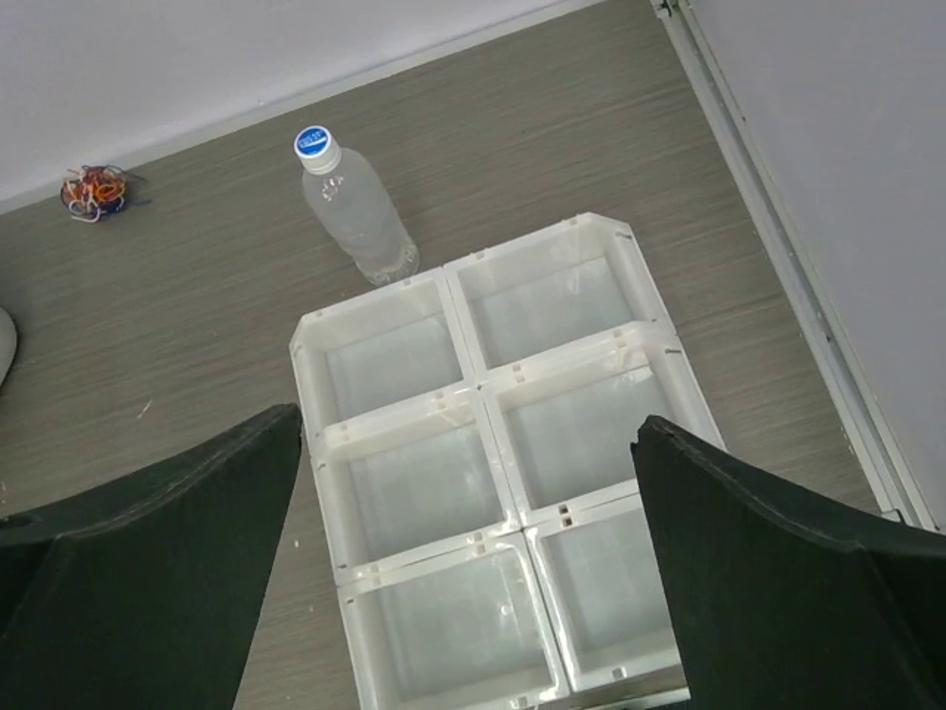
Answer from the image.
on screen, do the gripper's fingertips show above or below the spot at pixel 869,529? above
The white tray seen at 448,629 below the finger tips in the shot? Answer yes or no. yes
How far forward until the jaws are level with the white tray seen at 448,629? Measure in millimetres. 60
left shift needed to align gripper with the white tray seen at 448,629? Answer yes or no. yes
